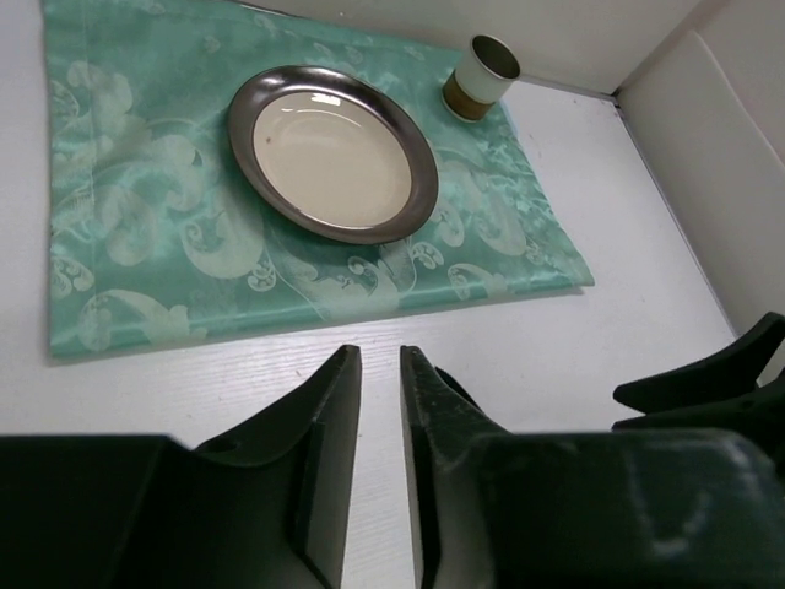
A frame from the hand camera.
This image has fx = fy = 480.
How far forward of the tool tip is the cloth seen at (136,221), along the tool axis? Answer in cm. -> Roughly 21.4 cm.
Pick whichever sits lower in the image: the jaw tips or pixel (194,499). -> In the image, pixel (194,499) appears lower than the jaw tips.
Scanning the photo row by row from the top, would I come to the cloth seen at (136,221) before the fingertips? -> Yes.
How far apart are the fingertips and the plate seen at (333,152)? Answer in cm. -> It measures 39.9 cm.
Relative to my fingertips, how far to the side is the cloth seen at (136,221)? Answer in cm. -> 20.4 cm to the left to line up with the cloth seen at (136,221).
